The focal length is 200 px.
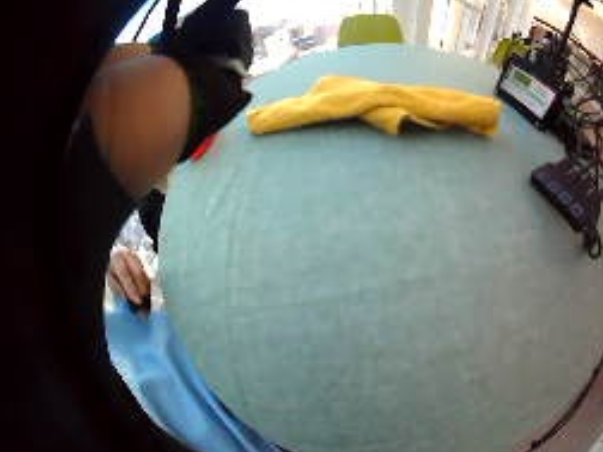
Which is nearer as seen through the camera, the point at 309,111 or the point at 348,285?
the point at 348,285

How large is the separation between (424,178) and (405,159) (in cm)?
3.2

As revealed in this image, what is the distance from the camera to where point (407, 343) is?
0.359 feet

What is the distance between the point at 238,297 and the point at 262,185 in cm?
12.4

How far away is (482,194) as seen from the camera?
0.120 m

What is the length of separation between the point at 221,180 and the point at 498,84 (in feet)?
1.665

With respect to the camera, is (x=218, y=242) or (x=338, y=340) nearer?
(x=338, y=340)

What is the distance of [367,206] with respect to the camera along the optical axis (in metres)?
0.167

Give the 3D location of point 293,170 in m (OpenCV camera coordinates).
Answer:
(-0.011, -0.062, 0.220)

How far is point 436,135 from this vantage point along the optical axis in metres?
0.171

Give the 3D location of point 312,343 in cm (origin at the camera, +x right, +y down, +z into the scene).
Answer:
(0.2, 8.8, 13.3)

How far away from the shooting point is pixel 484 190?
0.396ft

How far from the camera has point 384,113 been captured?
178mm

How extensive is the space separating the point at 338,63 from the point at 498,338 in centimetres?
58.5

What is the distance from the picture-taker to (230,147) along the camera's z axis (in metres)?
0.305

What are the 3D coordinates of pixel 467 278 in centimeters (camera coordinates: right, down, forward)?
(11.7, 4.3, 10.3)

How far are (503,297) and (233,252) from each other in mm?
241

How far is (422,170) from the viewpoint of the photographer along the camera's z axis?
0.515 feet

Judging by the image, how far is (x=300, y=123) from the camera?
247mm

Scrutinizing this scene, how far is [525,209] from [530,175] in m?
0.057

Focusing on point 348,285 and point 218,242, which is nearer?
point 348,285
